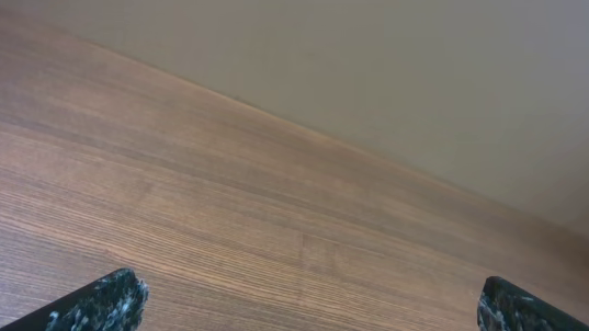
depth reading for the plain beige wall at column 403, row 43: 0.557 m
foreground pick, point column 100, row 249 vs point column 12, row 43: point column 100, row 249
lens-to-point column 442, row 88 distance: 0.591 m
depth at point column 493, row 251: 0.525 m
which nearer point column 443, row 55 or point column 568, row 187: point column 443, row 55
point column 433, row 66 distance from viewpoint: 0.573 m
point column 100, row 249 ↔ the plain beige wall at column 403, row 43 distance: 0.498 m
